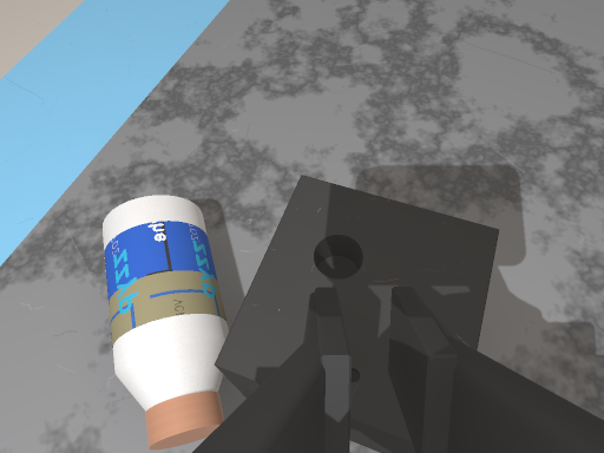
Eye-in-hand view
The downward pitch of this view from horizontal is 60°.
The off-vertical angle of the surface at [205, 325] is 42°.
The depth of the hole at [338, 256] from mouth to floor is 0.018 m.
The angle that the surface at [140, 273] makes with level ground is 6°.
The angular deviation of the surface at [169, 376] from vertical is 60°.
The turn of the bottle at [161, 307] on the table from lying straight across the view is 73°.
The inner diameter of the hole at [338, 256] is 0.018 m.
